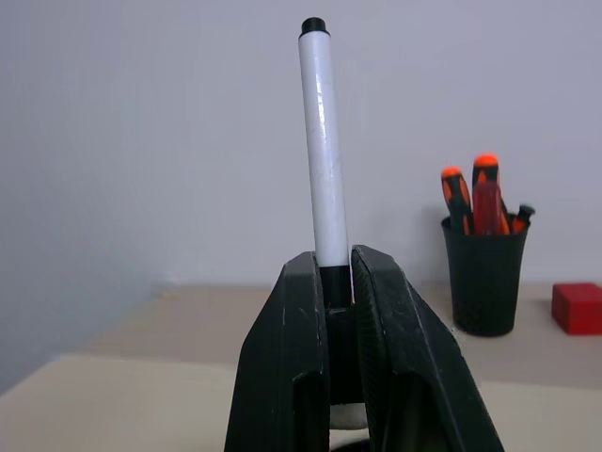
**Check if the slim white marker at <322, 141> is closer to camera than the spot at pixel <501, 288>.
a: Yes b: No**
a: Yes

**From where this photo was taken, how far away is the spot at pixel <146, 280>?
a: 0.632m b: 0.426m**
a: 0.632m

**Could you estimate how far the spot at pixel <328, 154> is from the camera?
a: 0.100m b: 0.364m c: 0.052m d: 0.190m**
a: 0.100m

**Is the spot at pixel <384, 226> further away from the camera than the spot at pixel <297, 320>?
a: Yes b: No**
a: Yes

**Estimate how far from the lens the spot at pixel <325, 160> is.
a: 0.099m b: 0.039m c: 0.062m d: 0.024m**
a: 0.099m

**what is distance of the spot at pixel <551, 294> to the camera
a: 0.240m b: 0.443m**
b: 0.443m

**How long would a straight line from the spot at pixel <501, 288> to the slim white marker at <322, 141> be?
a: 0.746m b: 0.350m**
b: 0.350m

